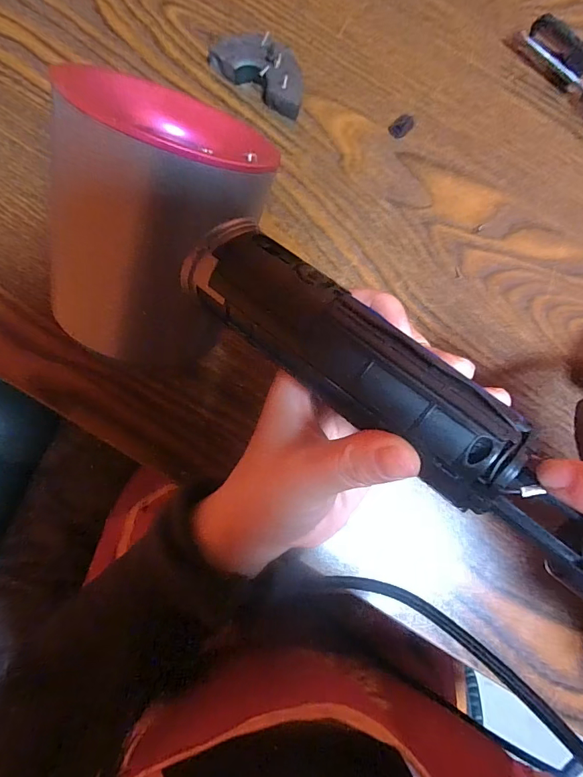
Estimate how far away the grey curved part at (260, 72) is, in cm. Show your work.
Endpoints: (209, 47), (301, 107)
True size ~ 6.6 cm
Size in pixels = sqrt((301 - 209)**2 + (107 - 47)**2) = 110 px
Focal length ~ 420 px
Distance from the camera = focal length * true size / size in pixels = 420 * 6.6 / 110 = 25.2 cm
